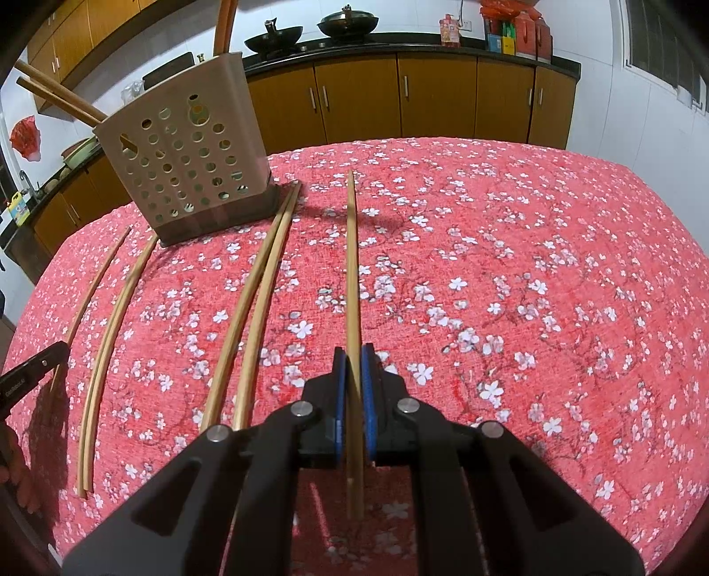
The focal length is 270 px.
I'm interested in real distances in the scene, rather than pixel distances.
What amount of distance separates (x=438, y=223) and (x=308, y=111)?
1.214 metres

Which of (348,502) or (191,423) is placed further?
(191,423)

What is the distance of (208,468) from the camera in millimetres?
49

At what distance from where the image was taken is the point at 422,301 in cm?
14.9

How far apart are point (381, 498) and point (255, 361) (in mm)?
92

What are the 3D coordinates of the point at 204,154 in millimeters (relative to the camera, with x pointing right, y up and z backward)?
(-115, 103, -169)

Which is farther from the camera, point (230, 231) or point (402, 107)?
point (402, 107)

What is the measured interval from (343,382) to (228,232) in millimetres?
184

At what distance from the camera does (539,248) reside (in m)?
0.166

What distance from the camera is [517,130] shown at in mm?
1168

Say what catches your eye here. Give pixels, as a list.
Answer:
- window [665, 48]

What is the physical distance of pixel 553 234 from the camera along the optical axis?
175 mm

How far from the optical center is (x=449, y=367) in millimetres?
122

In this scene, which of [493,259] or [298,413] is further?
[493,259]

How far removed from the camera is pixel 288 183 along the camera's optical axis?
0.846 feet

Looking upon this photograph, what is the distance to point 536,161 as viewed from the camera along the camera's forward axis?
26.6 cm

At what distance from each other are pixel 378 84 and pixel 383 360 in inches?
51.83

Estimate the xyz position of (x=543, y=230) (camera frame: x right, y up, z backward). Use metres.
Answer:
(0.155, 0.047, -0.179)
